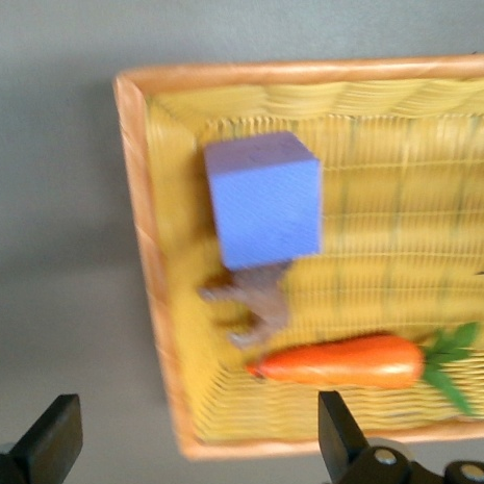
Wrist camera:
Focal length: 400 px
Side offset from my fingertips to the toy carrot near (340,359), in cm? 10.8 cm to the right, roughly.
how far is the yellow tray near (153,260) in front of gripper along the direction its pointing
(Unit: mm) Roughly 81 mm.
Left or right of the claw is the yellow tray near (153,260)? From what I can see, left.
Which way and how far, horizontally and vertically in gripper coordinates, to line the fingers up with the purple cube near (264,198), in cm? It's 3.2 cm to the right and 8.2 cm up in the gripper's frame.
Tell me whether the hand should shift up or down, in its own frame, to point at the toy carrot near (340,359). In the gripper's frame, pointing straight at the toy carrot near (340,359) requires the gripper to move down.
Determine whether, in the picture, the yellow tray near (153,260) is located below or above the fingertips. The yellow tray near (153,260) appears above the fingertips in the picture.
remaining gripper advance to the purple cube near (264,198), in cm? Looks like 7.0 cm.
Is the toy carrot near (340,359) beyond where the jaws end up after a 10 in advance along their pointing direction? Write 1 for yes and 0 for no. 0
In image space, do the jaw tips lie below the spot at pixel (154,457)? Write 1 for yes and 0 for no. 0.
